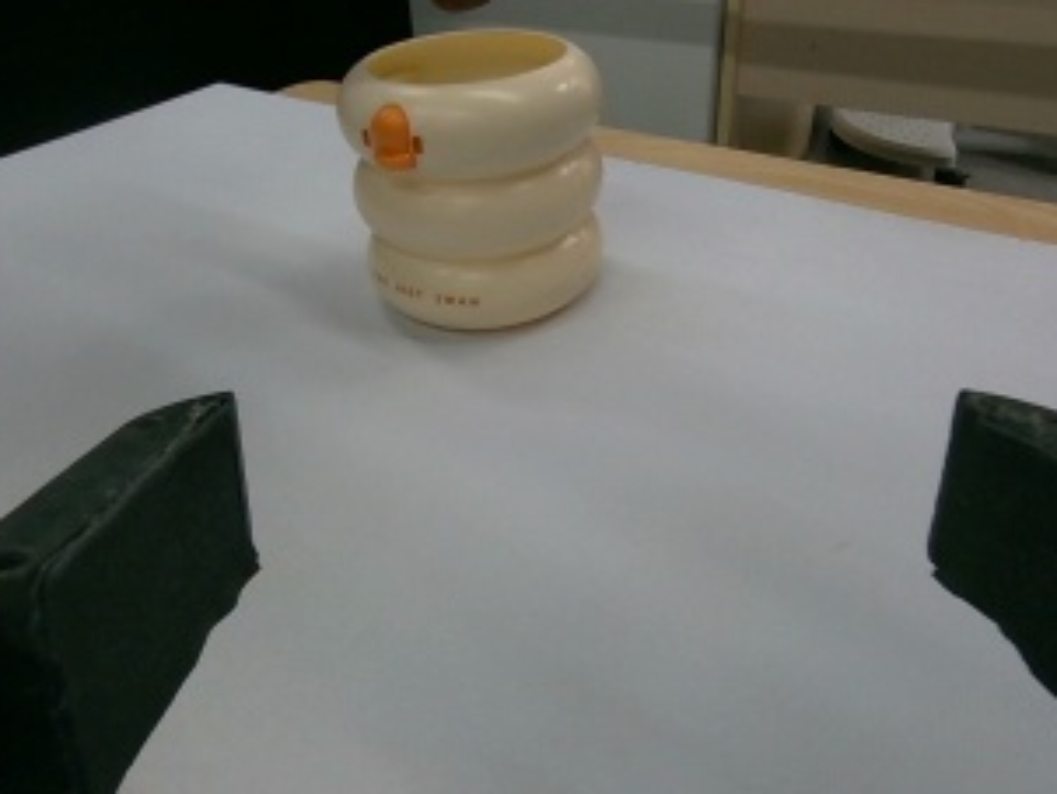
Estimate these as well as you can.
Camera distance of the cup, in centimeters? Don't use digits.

twenty-seven centimetres

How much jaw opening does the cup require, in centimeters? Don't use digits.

ten centimetres

